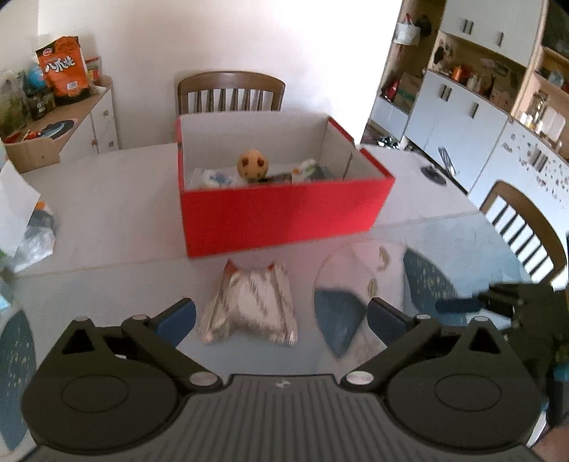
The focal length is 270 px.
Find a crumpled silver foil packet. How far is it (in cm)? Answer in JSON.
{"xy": [249, 307], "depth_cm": 25.6}
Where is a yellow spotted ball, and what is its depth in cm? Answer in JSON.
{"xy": [253, 166], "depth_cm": 36.4}
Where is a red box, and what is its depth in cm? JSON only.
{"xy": [285, 213], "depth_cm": 31.2}
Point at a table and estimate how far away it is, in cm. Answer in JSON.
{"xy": [107, 198], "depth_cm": 37.3}
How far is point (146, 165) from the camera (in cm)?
44.9
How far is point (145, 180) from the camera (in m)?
0.42
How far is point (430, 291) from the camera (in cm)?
34.8
